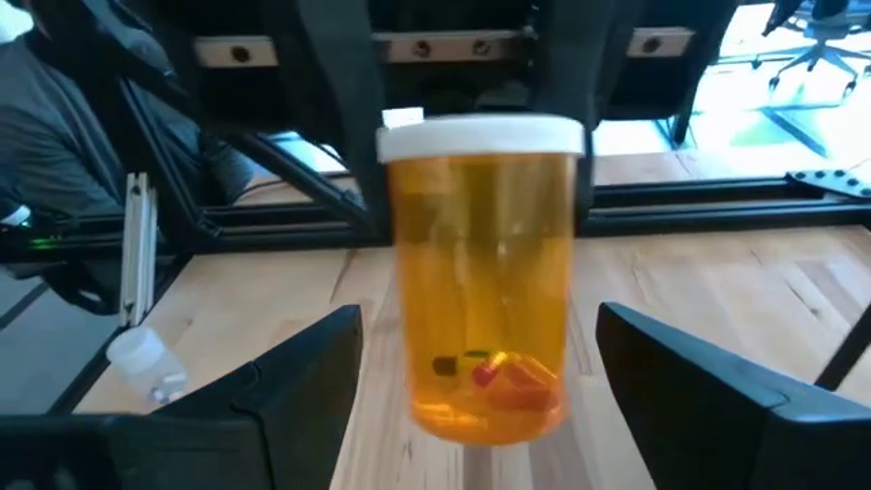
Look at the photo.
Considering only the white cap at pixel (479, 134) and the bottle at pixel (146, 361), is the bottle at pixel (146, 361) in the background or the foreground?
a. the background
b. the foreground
a
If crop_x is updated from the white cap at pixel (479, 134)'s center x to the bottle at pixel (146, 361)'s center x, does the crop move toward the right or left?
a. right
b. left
b
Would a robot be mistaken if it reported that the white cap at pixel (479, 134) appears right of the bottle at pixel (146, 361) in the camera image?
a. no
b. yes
a
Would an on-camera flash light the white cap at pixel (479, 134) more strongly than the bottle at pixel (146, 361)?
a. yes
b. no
a
